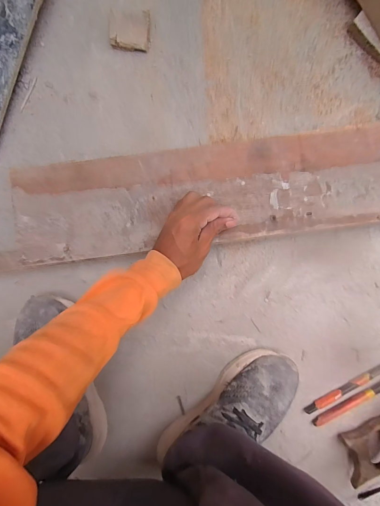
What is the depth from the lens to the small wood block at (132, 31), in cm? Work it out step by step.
Opposite edges: (129, 11), (129, 50)
Real span across the line of sight ~ 5.4 cm
Apparent span = 50 - 11 = 39 px
Focal length ~ 280 px
Distance = focal length * real span / apparent span = 280 * 5.4 / 39 = 38.8 cm
